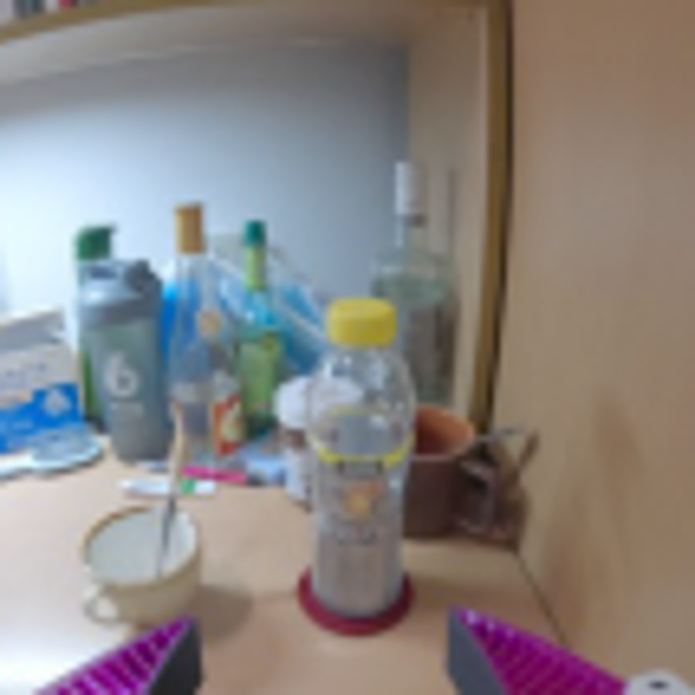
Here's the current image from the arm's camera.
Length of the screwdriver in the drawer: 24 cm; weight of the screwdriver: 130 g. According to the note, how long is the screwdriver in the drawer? The screwdriver in the drawer is 24 cm long.
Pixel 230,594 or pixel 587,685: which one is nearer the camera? pixel 587,685
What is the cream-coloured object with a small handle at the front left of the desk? It is a cup.
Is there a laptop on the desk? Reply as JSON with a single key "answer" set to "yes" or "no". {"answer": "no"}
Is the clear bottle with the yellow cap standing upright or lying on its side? It is standing upright.
